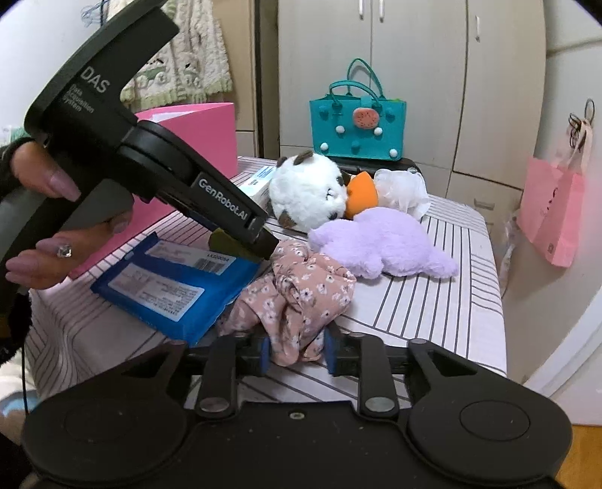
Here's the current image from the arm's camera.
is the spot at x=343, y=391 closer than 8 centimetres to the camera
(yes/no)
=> No.
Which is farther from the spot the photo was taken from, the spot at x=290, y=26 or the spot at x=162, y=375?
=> The spot at x=290, y=26, I'd say.
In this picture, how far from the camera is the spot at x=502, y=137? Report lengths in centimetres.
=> About 76.3 centimetres from the camera.
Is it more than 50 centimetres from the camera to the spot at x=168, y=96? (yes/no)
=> Yes.
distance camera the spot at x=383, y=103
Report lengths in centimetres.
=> The depth is 72.5 centimetres.
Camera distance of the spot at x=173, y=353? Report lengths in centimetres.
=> 8.0 centimetres or so.
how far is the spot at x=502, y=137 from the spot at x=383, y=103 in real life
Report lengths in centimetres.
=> My estimate is 51.3 centimetres.
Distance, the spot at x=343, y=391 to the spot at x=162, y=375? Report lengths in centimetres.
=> Straight line: 10.8 centimetres.
